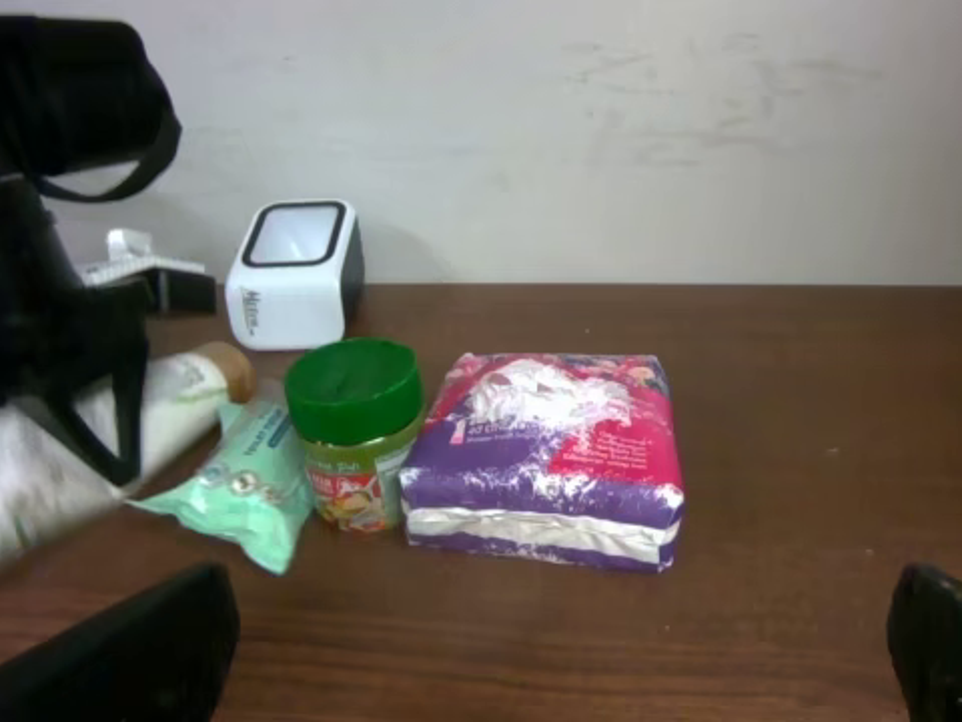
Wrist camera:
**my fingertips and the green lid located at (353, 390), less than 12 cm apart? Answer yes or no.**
no

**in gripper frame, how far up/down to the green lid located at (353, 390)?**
down by 7.0 cm

